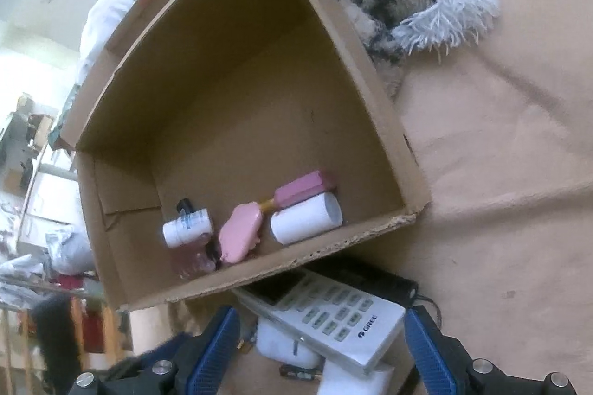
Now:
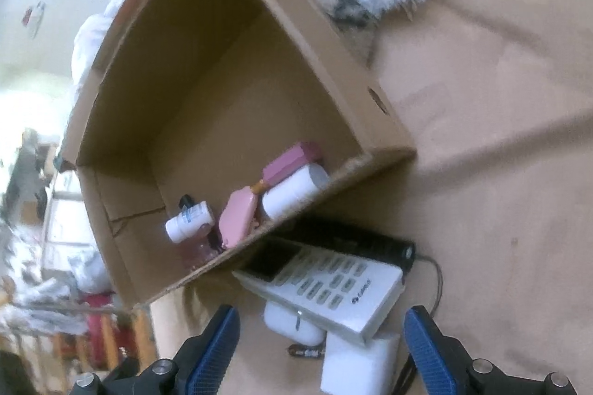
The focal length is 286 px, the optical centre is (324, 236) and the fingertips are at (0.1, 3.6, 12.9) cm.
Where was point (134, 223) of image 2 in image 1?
[128, 219]
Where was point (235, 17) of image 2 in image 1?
[269, 26]
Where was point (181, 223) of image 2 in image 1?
[179, 228]
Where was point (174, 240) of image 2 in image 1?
[170, 245]
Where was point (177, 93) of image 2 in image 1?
[190, 93]
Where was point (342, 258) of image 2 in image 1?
[348, 290]
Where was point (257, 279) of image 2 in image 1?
[259, 300]
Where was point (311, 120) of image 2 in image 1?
[330, 147]
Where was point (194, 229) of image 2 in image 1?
[193, 237]
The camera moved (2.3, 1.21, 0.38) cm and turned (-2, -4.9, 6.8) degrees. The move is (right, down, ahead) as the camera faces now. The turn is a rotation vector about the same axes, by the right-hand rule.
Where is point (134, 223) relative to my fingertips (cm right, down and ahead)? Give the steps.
Match in image 1: (128, 219)
Lens distortion: large, but it mostly cancels out here
Without the rotation = (128, 219) rotated by (2, 4.9, -6.8) degrees = (161, 231)
Disparity in x = 161 − 134 = 27 px
Pixels from centre = 161 − 324 = -163 px
Depth = (focal length × move right − pixels from centre × move ahead) / disparity = (286 × 2.3 − (-163) × 0.38) / 27 = (657.8 − (-61.94)) / 27 = 719.74 / 27 = 26.7 cm
Right of the camera ≈ -21.1 cm
Down from the camera ≈ -1.4 cm
Offset = (right, down, depth) − fingertips = (-21.1, -1.4, 26.7) − (0.1, 3.6, 12.9) = (-21.2, -5.0, 13.8) cm
Is that point where the fingertips would close? no
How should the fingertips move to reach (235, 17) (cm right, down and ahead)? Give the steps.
Match in image 1: (269, 26)
Lens distortion: too large to triangulate
Estimated depth ≈ 17.9 cm
Right of the camera ≈ -7.5 cm
Down from the camera ≈ -18.5 cm
Offset = (right, down, depth) − fingertips = (-7.5, -18.5, 17.9) − (0.1, 3.6, 12.9) = (-7.6, -22.1, 5.0) cm
Is that point where the fingertips would close? no
